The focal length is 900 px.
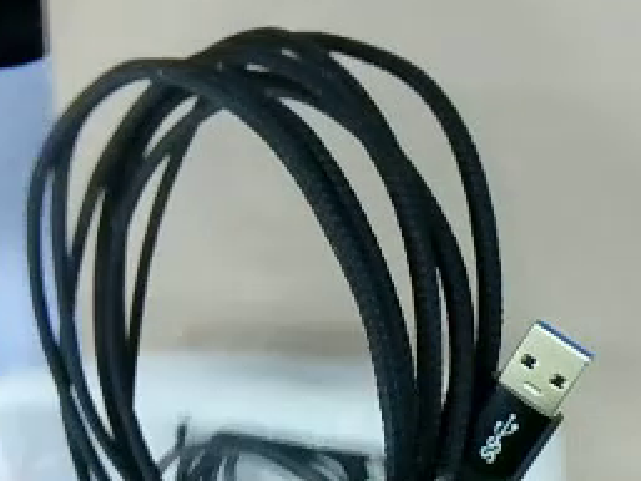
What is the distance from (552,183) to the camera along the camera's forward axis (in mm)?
405

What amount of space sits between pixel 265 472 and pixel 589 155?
10.34 inches

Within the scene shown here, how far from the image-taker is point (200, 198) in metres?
0.50

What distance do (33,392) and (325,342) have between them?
0.521ft

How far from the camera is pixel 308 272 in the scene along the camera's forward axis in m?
0.48

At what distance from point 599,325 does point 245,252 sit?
19.7 cm

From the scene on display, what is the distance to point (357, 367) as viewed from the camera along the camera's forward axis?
18.31 inches

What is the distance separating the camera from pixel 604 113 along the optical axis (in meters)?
0.39

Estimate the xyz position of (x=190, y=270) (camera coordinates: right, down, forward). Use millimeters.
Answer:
(-75, 17, 521)

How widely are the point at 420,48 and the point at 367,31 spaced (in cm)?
2.8

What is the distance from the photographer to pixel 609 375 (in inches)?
16.30

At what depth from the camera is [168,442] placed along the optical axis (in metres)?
0.49

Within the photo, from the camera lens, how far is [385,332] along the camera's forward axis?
153 millimetres

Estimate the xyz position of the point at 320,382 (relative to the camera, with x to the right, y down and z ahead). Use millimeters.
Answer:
(0, 66, 417)

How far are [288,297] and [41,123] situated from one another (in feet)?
4.76

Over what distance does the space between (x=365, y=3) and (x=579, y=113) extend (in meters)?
0.12

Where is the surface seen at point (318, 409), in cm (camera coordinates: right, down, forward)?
(-0.1, 7.0, 36.8)

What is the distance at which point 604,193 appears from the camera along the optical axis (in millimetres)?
394
